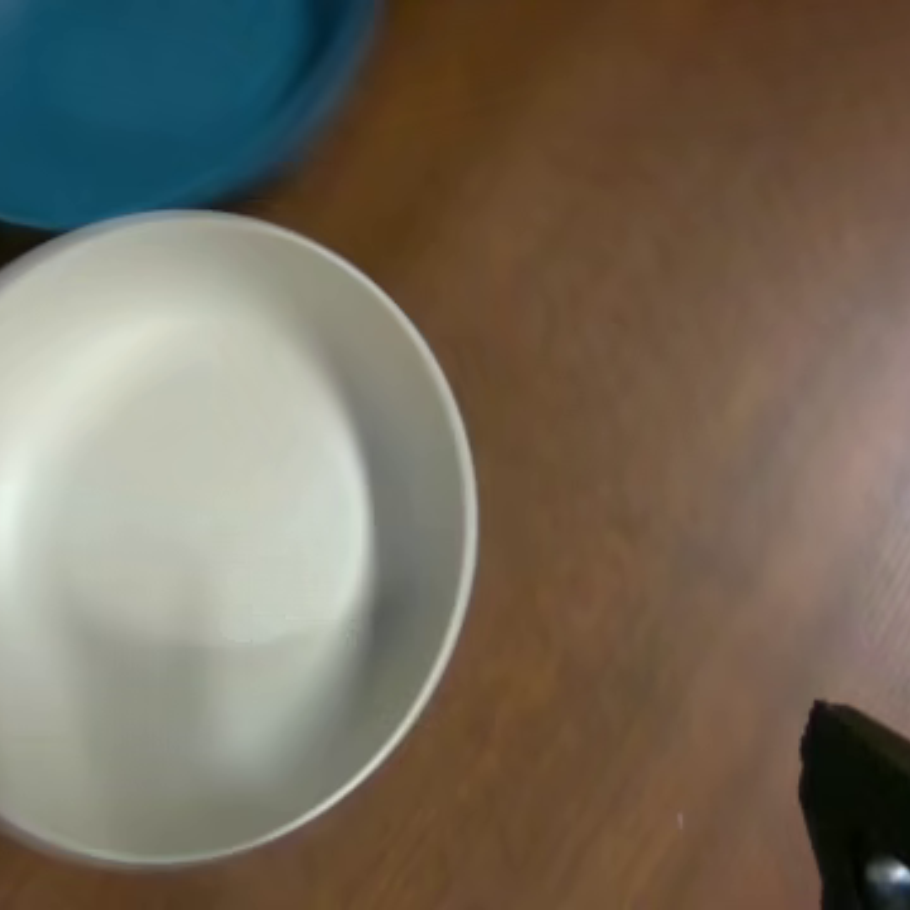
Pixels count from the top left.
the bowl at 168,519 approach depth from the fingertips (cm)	18.8
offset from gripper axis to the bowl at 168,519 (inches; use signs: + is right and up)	(-2.9, -2.9)
